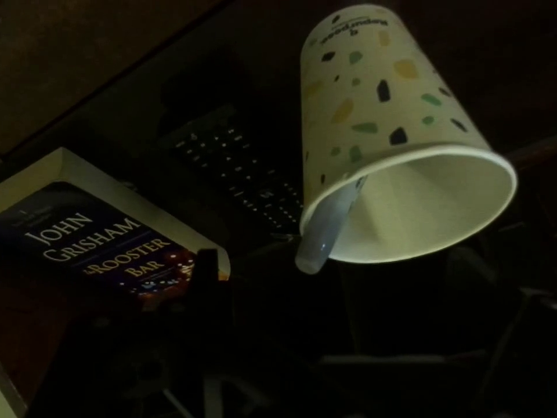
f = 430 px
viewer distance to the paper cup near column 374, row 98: 0.174 metres
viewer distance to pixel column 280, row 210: 0.334 metres
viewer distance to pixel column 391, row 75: 0.180 metres
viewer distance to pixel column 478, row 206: 0.194 metres
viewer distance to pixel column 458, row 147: 0.151 metres
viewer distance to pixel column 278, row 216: 0.343 metres
